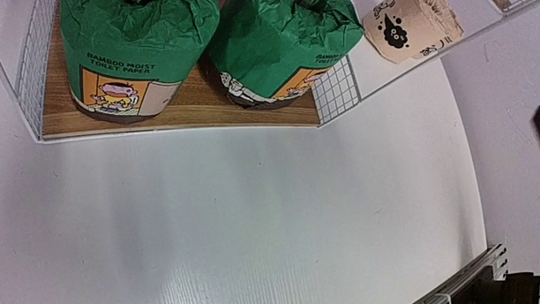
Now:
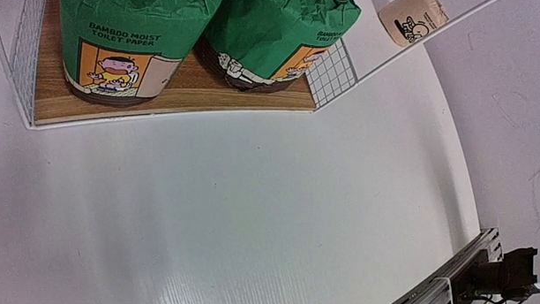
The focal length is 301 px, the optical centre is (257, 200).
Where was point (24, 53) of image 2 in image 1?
[31, 73]
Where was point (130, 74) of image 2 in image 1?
[130, 97]
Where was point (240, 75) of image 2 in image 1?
[241, 94]
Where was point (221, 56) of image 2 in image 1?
[223, 74]
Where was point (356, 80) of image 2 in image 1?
[360, 99]
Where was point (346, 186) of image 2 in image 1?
[347, 202]
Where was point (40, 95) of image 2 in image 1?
[48, 111]
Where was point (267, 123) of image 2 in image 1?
[270, 139]
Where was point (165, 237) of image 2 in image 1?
[164, 249]
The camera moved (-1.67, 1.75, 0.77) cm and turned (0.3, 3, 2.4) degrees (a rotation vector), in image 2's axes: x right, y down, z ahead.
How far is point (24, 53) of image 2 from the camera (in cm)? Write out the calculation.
In image 1: (31, 73)
Lens distortion: too large to triangulate
Depth by eye ≈ 15.2 cm
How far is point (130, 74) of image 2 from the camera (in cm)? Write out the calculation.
In image 1: (130, 97)
Lens distortion: too large to triangulate
Depth by eye ≈ 18.1 cm
